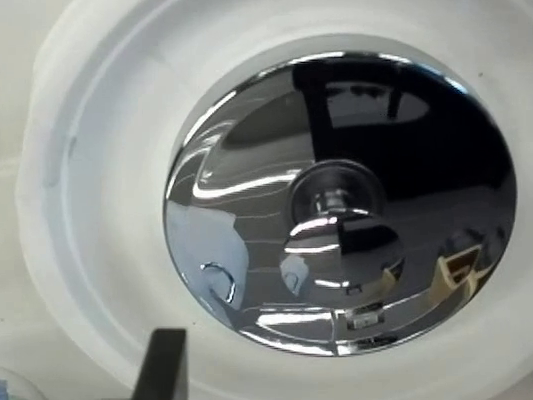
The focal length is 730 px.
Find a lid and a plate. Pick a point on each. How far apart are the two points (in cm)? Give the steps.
Lid: pixel (338, 269), depth ≈ 28.6 cm
Plate: pixel (88, 169), depth ≈ 26.8 cm
Offset in the image plane ≈ 10.1 cm
Depth offset = 28.6 - 26.8 = 1.8 cm
Straight-line distance = √(offset in the image plane² + depth offset²) = √(10.1² + 1.8²) = 10.3 cm
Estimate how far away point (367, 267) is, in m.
0.28
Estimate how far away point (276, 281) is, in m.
0.29
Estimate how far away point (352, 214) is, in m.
0.27
